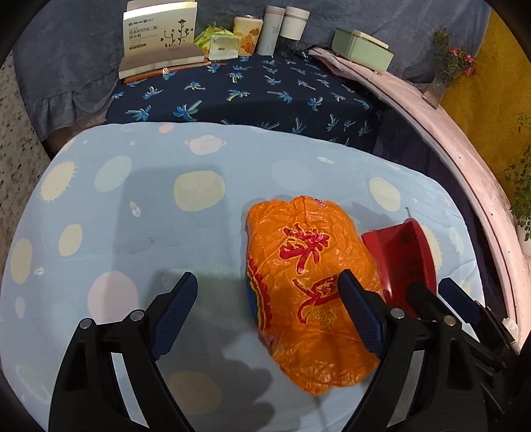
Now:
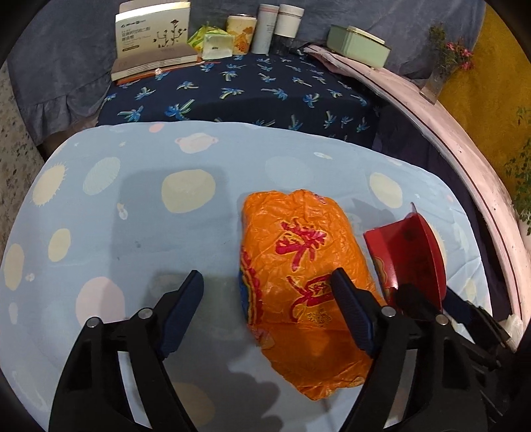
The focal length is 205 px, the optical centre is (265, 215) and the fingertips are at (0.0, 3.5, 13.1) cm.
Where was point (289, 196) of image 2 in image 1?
[290, 204]
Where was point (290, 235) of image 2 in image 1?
[293, 240]
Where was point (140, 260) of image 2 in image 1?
[152, 255]
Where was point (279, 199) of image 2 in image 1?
[280, 207]
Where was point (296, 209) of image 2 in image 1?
[298, 214]
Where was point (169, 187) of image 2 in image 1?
[181, 186]
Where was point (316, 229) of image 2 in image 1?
[318, 232]
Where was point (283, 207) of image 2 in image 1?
[284, 214]
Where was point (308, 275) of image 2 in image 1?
[313, 277]
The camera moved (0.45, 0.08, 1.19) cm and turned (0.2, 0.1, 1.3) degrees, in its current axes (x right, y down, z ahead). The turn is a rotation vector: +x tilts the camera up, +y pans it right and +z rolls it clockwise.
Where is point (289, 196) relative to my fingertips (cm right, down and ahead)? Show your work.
Same point in image 1: (290, 204)
Lens distortion: small
Corrected for the turn = (290, 204) rotated by (-0.2, -0.1, -1.3) degrees = (289, 204)
Shift in y = 204 − 196 = 8 px, too small to triangulate
Depth ≈ 12.8 cm
Right of the camera = (x − centre x) × depth ÷ focal length = (289 − 265) × 12.8 ÷ 205 = 1.5 cm
Down from the camera = (y − centre y) × depth ÷ focal length = (196 − 215) × 12.8 ÷ 205 = -1.2 cm
Offset = (right, down, depth) − fingertips = (1.5, -1.2, 12.8) − (0.0, 3.5, 13.1) = (1.5, -4.7, -0.3) cm
If I closed now, would that point be between the fingertips? no
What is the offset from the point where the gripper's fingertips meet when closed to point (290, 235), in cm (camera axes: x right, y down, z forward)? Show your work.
Same point in image 1: (293, 240)
Lens distortion: small
Corrected for the turn = (293, 240) rotated by (-0.2, -0.1, -1.3) degrees = (293, 240)
Shift in y = 240 − 235 = 5 px, too small to triangulate
Depth ≈ 11.4 cm
Right of the camera = (x − centre x) × depth ÷ focal length = (290 − 265) × 11.4 ÷ 205 = 1.4 cm
Down from the camera = (y − centre y) × depth ÷ focal length = (235 − 215) × 11.4 ÷ 205 = 1.1 cm
Offset = (right, down, depth) − fingertips = (1.4, 1.1, 11.4) − (0.0, 3.5, 13.1) = (1.4, -2.4, -1.7) cm
If I closed now, would that point be between the fingertips? no
